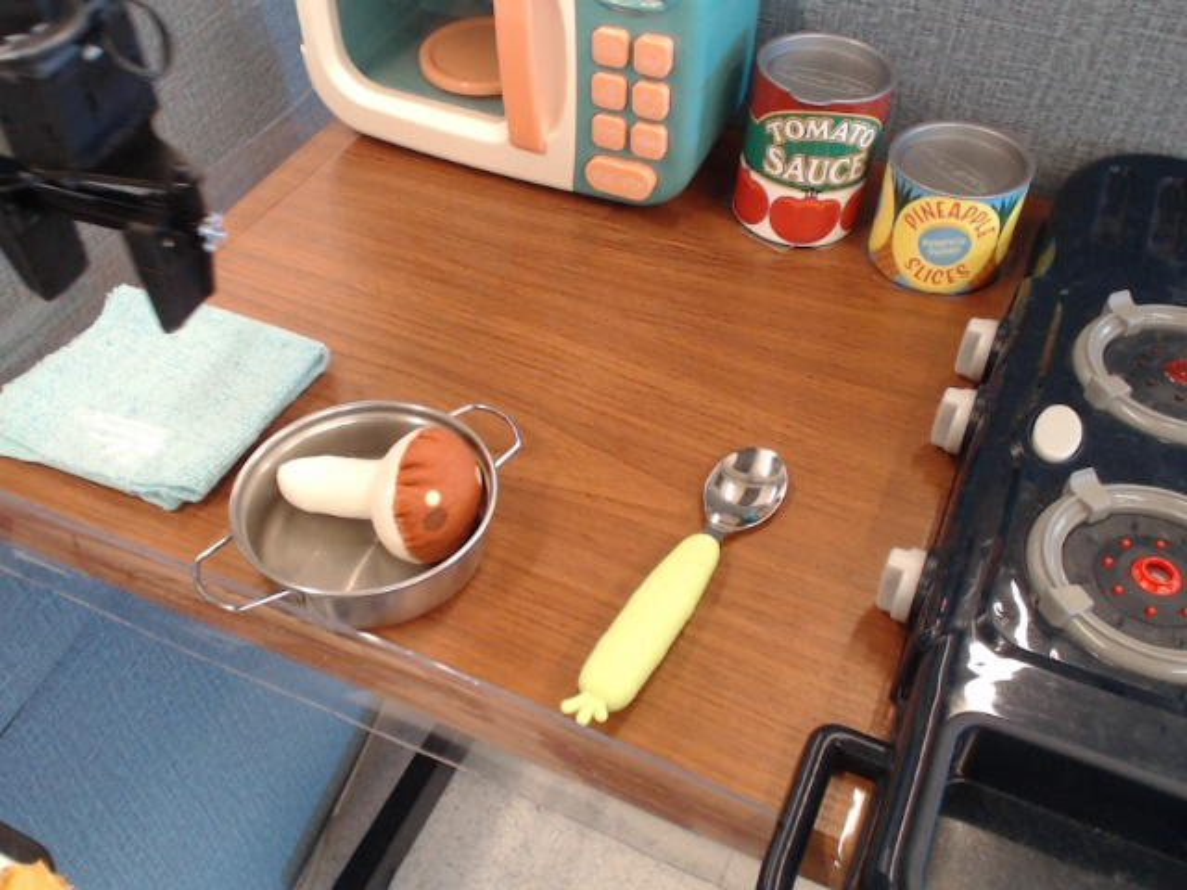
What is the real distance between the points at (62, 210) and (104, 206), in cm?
2.1
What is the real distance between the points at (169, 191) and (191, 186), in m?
0.008
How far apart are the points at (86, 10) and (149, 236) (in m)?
0.072
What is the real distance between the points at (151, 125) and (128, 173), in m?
0.029
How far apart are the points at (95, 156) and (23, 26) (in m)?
0.048
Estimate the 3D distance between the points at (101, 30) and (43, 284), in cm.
10.6
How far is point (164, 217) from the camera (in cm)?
37.9
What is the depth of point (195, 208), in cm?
38.0
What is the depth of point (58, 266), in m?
0.429
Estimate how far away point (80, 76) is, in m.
0.361
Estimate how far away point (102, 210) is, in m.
0.391
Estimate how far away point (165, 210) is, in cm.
37.9
